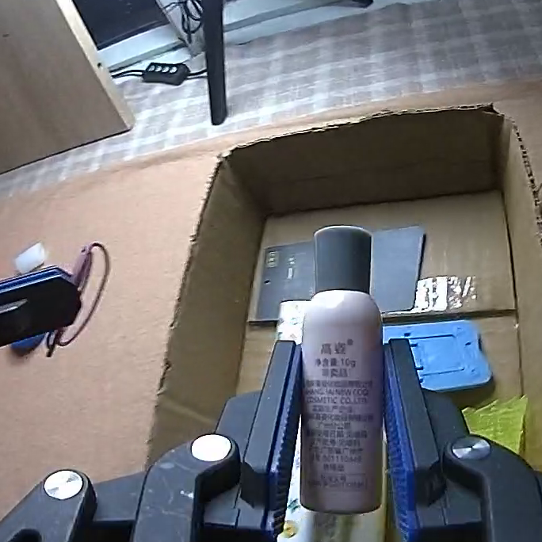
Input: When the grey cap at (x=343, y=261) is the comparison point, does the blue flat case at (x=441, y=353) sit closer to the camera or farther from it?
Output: Farther
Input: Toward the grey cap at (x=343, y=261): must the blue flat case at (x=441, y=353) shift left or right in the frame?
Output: Left
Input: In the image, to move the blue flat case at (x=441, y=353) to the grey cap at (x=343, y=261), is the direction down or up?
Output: Up
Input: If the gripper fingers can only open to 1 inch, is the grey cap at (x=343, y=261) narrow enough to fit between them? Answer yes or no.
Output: Yes
